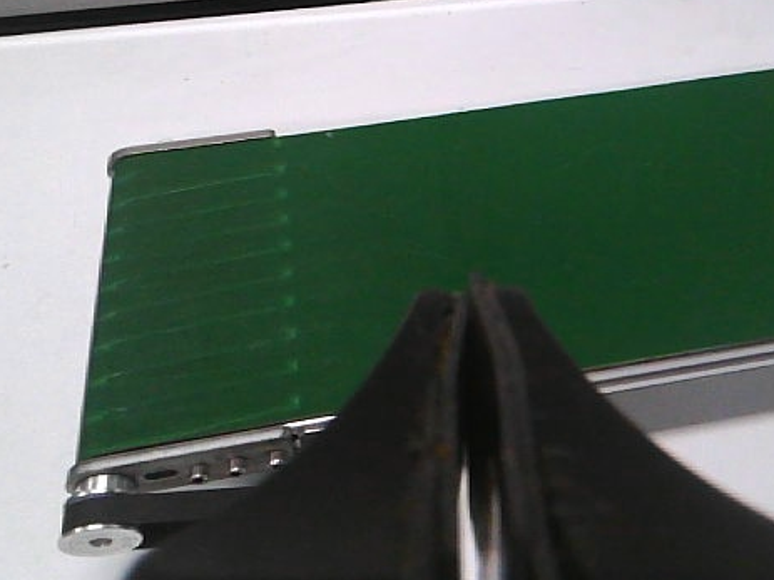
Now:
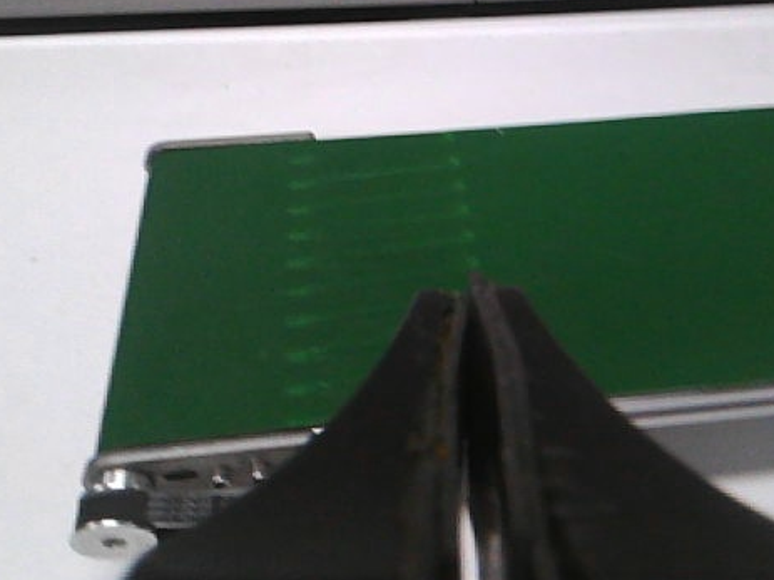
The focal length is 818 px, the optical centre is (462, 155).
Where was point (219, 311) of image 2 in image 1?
[192, 312]
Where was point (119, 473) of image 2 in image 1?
[101, 478]
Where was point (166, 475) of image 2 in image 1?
[146, 475]
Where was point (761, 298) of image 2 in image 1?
[721, 265]
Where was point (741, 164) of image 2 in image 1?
[699, 134]
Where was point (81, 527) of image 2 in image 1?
[68, 532]
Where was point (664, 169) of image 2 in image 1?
[624, 143]
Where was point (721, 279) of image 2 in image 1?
[682, 249]
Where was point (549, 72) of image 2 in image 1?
[511, 49]
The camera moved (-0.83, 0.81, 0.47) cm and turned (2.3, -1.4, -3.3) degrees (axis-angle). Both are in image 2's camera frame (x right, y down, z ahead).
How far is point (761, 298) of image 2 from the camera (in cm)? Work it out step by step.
In image 1: (721, 265)
Lens distortion: small
Without the rotation = (721, 265) rotated by (-2.3, 1.4, 3.3) degrees = (737, 315)
Disparity in x = 737 - 761 = -24 px
Pixels from centre = 737 - 462 = 275 px
Depth = (focal length × move right - pixels from centre × move ahead) / disparity = (818 × (-0.83) - 275 × 0.47) / (-24) = (-678.94 - 129.25) / (-24) = -808.19 / (-24) = 33.7 cm
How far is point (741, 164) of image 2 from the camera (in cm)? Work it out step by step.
In image 1: (699, 134)
Lens distortion: small
Without the rotation = (699, 134) rotated by (-2.3, 1.4, 3.3) degrees = (721, 181)
Disparity in x = 721 - 741 = -20 px
Pixels from centre = 721 - 462 = 259 px
Depth = (focal length × move right - pixels from centre × move ahead) / disparity = (818 × (-0.83) - 259 × 0.47) / (-20) = (-678.94 - 121.73) / (-20) = -800.67 / (-20) = 40.0 cm
